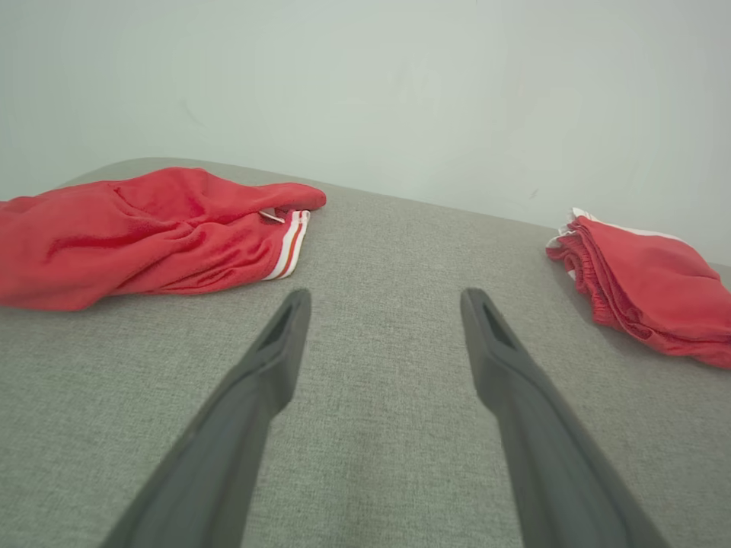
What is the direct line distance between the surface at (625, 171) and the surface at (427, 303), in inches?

Estimated: 21.9in.

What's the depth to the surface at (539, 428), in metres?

0.065m or so.

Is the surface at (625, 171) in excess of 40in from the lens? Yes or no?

No.

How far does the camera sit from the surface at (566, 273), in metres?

0.365m or so.

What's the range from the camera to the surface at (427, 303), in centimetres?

28.6cm or so.

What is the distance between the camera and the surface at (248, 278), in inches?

The camera is 10.3in from the surface at (248, 278).

